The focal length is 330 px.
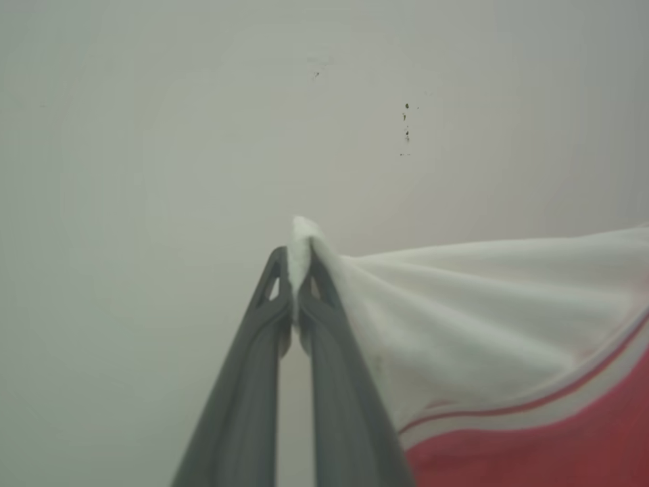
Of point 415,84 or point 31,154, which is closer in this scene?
point 31,154

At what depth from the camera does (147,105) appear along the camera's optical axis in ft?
1.222

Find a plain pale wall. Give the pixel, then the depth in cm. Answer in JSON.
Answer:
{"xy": [77, 168], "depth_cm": 36.1}

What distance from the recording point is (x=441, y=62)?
448 mm

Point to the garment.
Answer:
(550,366)

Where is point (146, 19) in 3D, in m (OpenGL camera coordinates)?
(-0.208, 0.262, -0.360)

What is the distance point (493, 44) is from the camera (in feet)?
1.484

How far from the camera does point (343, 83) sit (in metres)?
0.428

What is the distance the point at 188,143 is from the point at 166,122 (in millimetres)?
35

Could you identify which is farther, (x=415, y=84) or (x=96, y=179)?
(x=415, y=84)

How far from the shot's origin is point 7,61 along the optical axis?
0.328 metres

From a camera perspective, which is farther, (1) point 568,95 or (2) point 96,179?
(1) point 568,95

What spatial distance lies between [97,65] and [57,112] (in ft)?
0.232

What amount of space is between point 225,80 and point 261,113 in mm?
58

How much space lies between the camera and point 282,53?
0.406 meters

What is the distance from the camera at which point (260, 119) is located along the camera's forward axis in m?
0.407

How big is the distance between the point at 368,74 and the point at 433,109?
103 millimetres

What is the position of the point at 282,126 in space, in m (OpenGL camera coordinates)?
(-0.053, 0.150, -0.416)

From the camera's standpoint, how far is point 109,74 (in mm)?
358
